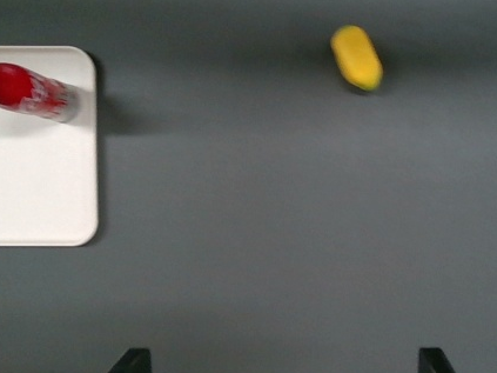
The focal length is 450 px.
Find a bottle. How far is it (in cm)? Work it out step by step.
Location: (12, 87)
Endpoints: (3, 108), (16, 65)
Span in pixels = √((16 - 3)² + (108 - 65)²) = 45 px
Real span ≈ 4.9 cm
Distance = focal length · real span / span in pixels = 450 · 4.9 / 45 = 49.0 cm
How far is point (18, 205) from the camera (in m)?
0.61
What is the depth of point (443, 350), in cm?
64.2
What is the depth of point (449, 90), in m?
0.63
